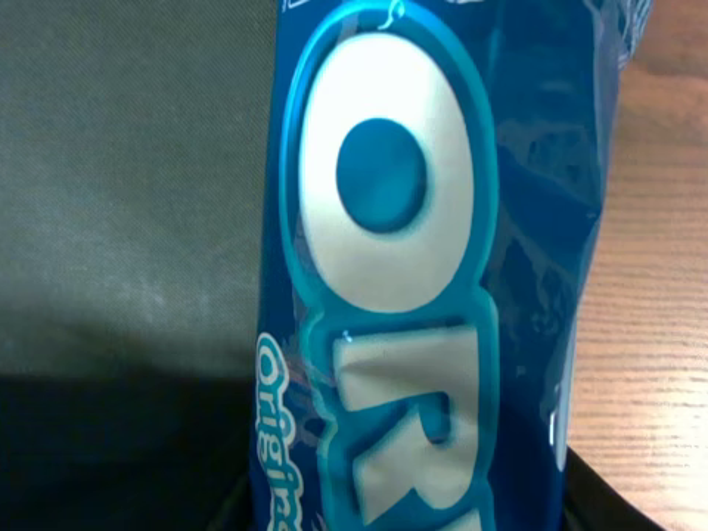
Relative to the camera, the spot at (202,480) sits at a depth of 3 inches.
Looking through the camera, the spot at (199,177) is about 6 inches away.
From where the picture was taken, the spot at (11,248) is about 6 inches away.
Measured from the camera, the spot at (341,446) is 2 inches away.
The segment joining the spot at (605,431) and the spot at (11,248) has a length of 9 inches.
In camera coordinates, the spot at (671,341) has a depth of 7 inches.
